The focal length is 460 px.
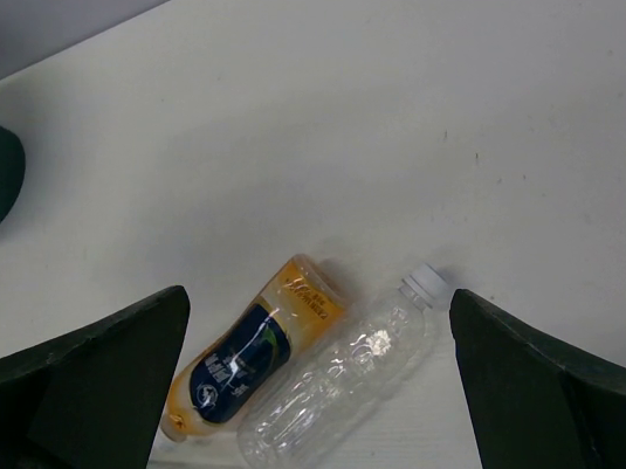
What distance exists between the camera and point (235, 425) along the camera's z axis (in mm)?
419

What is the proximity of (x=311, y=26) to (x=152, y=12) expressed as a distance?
24.2 cm

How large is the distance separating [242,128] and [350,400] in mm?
299

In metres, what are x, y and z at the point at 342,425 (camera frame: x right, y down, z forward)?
(0.025, 0.160, 0.382)

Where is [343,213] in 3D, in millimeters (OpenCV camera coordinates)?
(28, -19, 425)

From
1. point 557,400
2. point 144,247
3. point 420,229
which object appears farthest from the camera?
point 144,247

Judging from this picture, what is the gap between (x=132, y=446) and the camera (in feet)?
0.37

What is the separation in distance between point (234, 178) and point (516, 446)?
1.392 feet

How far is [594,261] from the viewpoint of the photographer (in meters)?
0.33

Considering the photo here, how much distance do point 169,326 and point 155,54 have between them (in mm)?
531

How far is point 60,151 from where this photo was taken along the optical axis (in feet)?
2.01

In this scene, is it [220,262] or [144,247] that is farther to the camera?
[144,247]

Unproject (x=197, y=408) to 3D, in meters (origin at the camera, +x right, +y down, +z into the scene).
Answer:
(-0.095, 0.144, 0.379)

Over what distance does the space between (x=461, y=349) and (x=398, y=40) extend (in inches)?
15.00

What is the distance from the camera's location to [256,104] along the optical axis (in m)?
0.50

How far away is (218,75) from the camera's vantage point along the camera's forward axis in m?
0.53

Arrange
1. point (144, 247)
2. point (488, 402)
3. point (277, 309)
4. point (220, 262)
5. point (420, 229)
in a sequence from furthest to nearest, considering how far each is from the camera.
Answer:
point (144, 247) > point (220, 262) > point (420, 229) > point (277, 309) > point (488, 402)

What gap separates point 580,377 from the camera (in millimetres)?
76

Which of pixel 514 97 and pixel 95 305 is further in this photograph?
pixel 95 305

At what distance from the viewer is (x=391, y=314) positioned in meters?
0.35

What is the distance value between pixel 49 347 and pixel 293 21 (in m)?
0.48

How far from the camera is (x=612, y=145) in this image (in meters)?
0.34

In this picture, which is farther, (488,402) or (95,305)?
(95,305)
